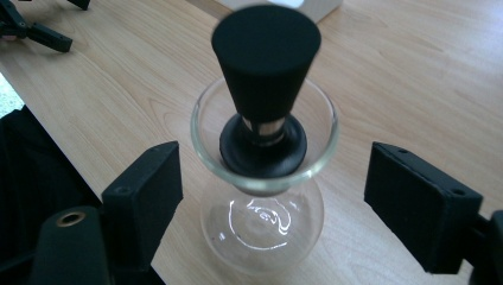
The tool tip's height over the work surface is 11.8 centimetres.
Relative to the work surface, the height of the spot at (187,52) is 0.0 centimetres.
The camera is 22.0 centimetres above the work surface.
